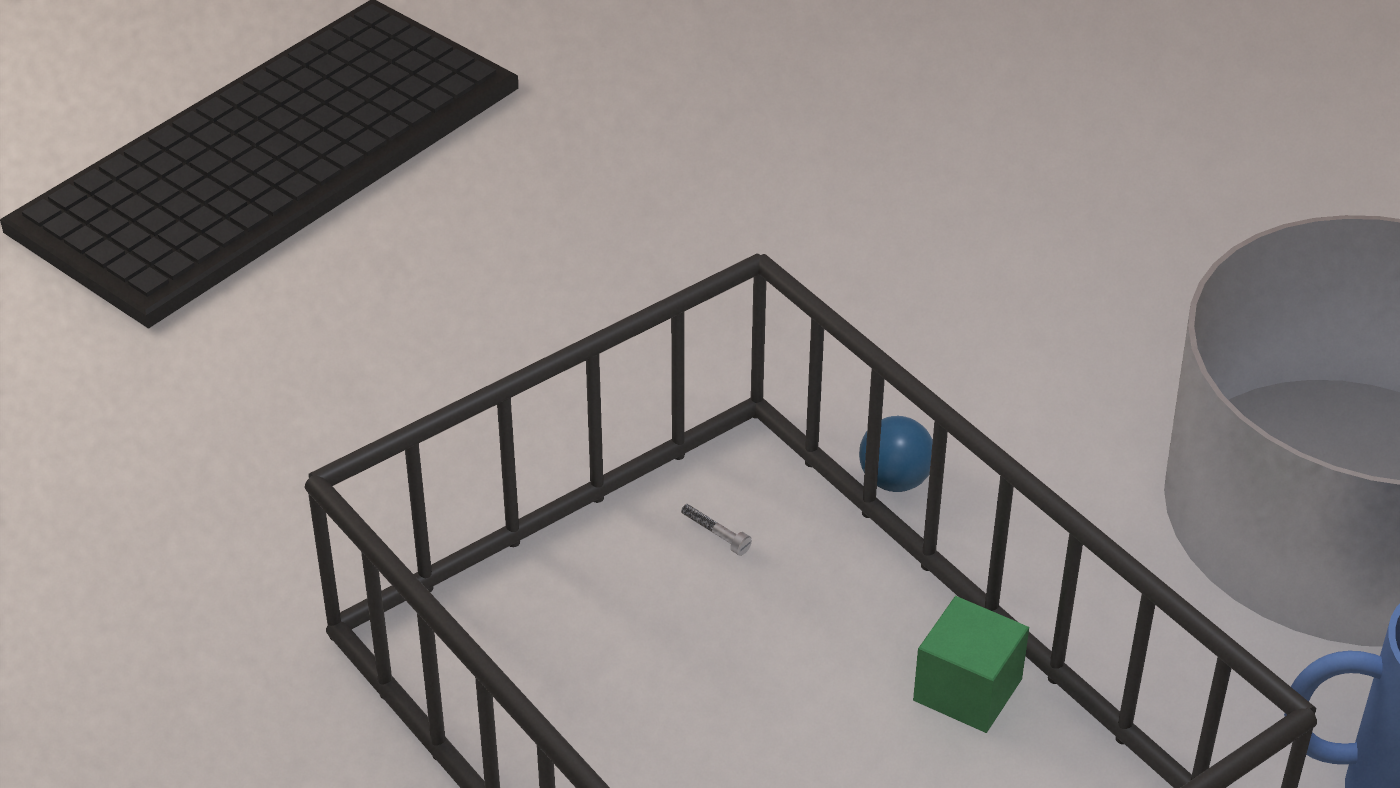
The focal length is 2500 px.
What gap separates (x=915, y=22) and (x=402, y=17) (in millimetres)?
332

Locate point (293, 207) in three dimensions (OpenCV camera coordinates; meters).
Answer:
(-0.238, -0.109, 1.466)

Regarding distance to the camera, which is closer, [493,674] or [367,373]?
[493,674]

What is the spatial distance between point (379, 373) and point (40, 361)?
0.620 feet

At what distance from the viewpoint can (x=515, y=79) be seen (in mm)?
1567

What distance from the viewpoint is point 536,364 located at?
122.1cm

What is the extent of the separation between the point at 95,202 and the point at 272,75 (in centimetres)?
15.4

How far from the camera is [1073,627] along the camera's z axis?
4.091 ft

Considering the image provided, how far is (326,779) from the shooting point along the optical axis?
117.6cm

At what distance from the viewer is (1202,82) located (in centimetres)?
158.4

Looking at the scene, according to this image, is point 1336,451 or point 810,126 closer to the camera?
point 1336,451

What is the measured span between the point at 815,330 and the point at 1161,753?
271 millimetres

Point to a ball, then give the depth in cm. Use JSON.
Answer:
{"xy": [901, 454], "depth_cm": 128.9}

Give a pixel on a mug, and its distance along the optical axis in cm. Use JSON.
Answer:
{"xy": [1379, 718], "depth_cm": 111.8}

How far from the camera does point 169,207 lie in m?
1.461

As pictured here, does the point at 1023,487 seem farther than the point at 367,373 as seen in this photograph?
No

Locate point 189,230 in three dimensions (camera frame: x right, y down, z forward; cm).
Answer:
(-29.5, -9.4, 144.6)

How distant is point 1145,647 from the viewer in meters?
1.146

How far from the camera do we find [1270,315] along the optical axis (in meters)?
1.335
